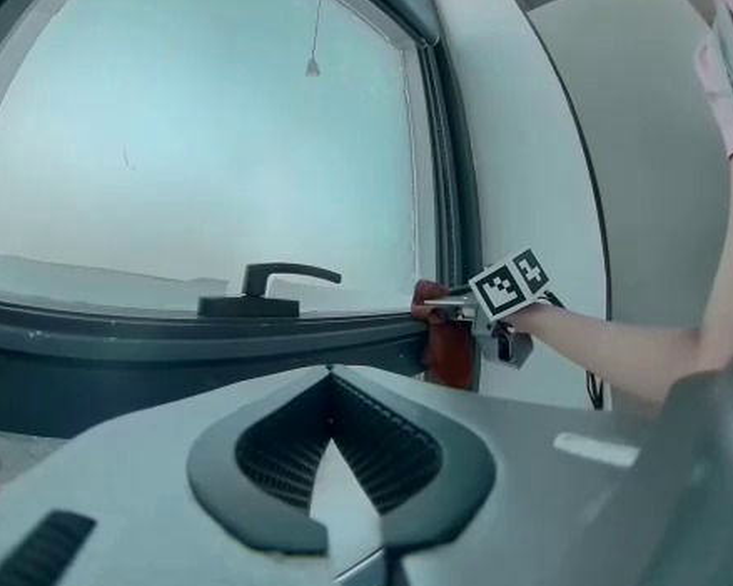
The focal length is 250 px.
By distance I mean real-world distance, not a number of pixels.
| Euclidean pixel (466, 167)–pixel (237, 35) | 53.5 centimeters |
| 3D dist the white wall at (518, 159) to pixel (189, 166) | 65.2 centimeters |
| d(pixel (124, 319), pixel (531, 376)) | 69.2 centimeters |
| depth at pixel (531, 376) | 52.6 centimeters |
| depth of the white wall at (518, 159) | 50.5 centimeters |
| Euclidean pixel (500, 106)–pixel (244, 87) | 60.4 centimeters |
| depth gap pixel (237, 35) vs pixel (124, 319) | 7.2 centimeters |
| sensor-to-pixel (189, 166) distance | 22.1 centimeters |
